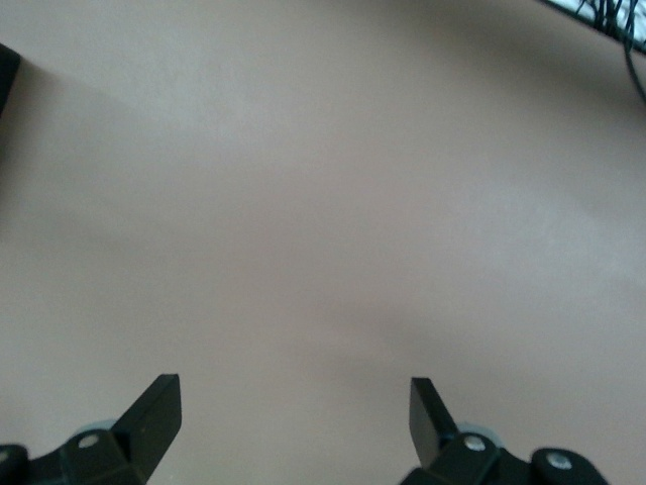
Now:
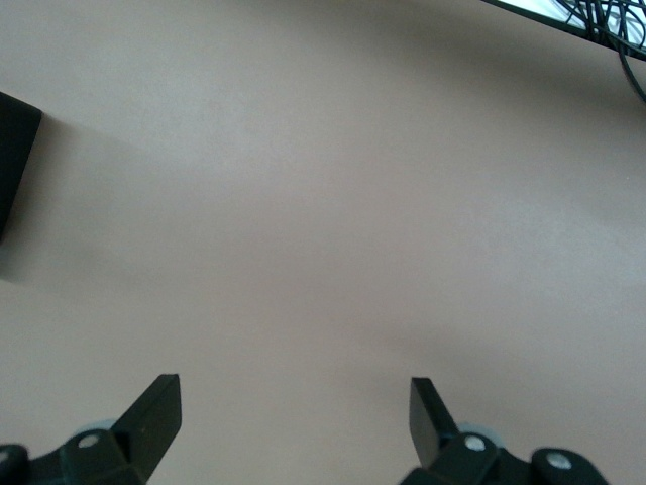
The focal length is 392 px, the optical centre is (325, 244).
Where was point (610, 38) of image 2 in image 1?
[617, 32]
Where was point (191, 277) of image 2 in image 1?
[180, 245]
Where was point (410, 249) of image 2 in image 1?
[405, 229]
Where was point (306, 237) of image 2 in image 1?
[302, 211]
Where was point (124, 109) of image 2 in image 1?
[115, 62]
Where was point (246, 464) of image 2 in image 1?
[229, 435]
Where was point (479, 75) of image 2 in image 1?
[487, 58]
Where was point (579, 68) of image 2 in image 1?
[585, 59]
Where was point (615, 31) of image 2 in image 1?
[622, 25]
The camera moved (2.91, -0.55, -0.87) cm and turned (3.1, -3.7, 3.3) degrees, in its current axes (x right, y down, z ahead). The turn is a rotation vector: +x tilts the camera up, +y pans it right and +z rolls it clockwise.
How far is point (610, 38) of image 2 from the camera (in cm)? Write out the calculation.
In image 1: (617, 32)
Lens distortion: small
Without the rotation = (617, 32) rotated by (-3.1, 3.7, -3.3) degrees = (636, 32)
Disparity in x = 636 - 610 = 26 px
Pixels from centre = 636 - 325 = 311 px
Depth = (focal length × move right - pixels from centre × move ahead) / disparity = (392 × 2.91 - 311 × (-0.87)) / 26 = (1140.72 - (-270.57)) / 26 = 1411.29 / 26 = 54.3 cm
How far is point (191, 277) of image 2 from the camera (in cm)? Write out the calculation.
In image 1: (180, 245)
Lens distortion: small
Without the rotation = (180, 245) rotated by (-3.1, 3.7, -3.3) degrees = (209, 273)
Disparity in x = 209 - 191 = 18 px
Pixels from centre = 209 - 325 = -116 px
Depth = (focal length × move right - pixels from centre × move ahead) / disparity = (392 × 2.91 - (-116) × (-0.87)) / 18 = (1140.72 - 100.92) / 18 = 1039.8 / 18 = 57.8 cm
